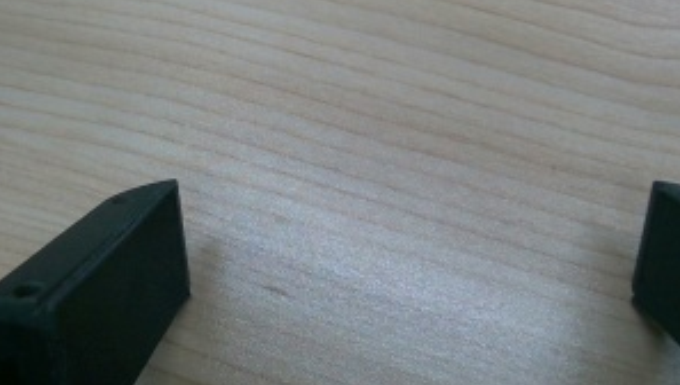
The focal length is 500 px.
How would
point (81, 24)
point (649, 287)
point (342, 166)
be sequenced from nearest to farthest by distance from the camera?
point (649, 287), point (342, 166), point (81, 24)

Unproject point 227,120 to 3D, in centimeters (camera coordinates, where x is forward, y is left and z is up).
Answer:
(12.0, 2.7, 1.7)

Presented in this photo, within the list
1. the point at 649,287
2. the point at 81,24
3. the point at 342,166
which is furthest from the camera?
the point at 81,24

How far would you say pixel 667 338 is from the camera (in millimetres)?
95

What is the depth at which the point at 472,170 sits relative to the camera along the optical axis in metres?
0.111

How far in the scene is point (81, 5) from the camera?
5.40 inches

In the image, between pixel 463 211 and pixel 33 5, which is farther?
pixel 33 5

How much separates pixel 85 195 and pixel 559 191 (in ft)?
0.347

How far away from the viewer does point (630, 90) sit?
0.116 meters

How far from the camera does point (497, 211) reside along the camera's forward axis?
107 mm

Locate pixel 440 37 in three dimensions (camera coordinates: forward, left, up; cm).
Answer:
(12.6, -2.6, 4.0)

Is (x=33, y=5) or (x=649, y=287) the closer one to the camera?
(x=649, y=287)

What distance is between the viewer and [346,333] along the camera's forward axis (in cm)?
9.9

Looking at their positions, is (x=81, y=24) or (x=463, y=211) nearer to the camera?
(x=463, y=211)

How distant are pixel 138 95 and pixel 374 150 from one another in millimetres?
60

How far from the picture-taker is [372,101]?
0.392ft

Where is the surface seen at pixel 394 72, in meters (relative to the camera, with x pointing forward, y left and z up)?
(0.122, -0.014, 0.030)

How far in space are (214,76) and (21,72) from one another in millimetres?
50

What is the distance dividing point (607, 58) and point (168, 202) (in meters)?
0.109

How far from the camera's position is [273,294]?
0.103 m

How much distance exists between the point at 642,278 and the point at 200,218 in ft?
0.296

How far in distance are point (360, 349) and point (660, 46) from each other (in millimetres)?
106

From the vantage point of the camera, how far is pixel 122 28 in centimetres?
13.3
